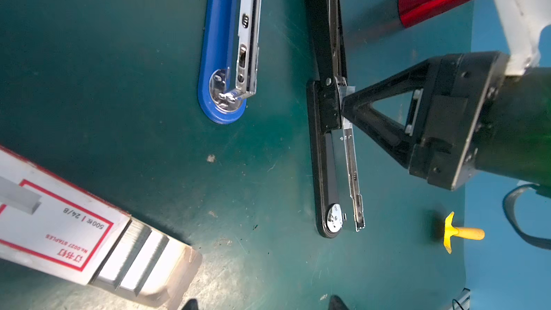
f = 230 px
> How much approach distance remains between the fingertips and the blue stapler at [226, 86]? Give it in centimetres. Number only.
9.7
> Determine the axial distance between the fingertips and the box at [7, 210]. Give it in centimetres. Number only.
2.6
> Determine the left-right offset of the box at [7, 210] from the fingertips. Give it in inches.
4.5 left
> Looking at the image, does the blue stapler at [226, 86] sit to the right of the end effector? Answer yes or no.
no
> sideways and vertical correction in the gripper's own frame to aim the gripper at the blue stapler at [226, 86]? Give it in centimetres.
2.2 left and 6.3 up
